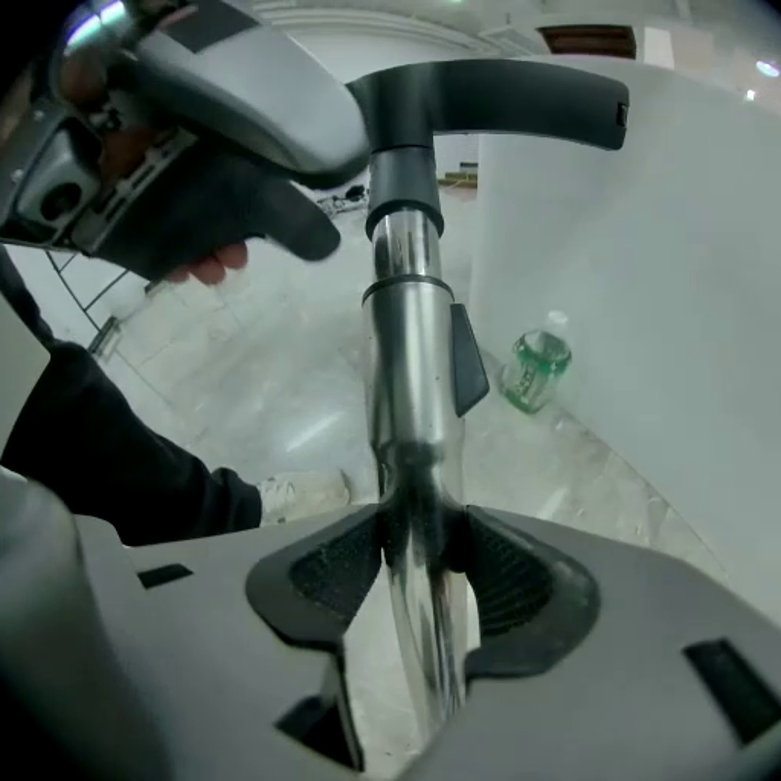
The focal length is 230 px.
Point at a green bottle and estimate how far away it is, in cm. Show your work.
Position in the image: (540, 369)
Edge pixels: (514, 347), (562, 372)
Span in pixels = √((562 − 514)² + (372 − 347)²) = 54 px
Physical span ≈ 9.0 cm
Distance from the camera = focal length × physical span ÷ span in pixels = 230 × 9.0 ÷ 54 = 38.3 cm
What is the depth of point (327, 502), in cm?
32.5
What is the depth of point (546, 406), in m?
0.469
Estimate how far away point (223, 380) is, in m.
0.564
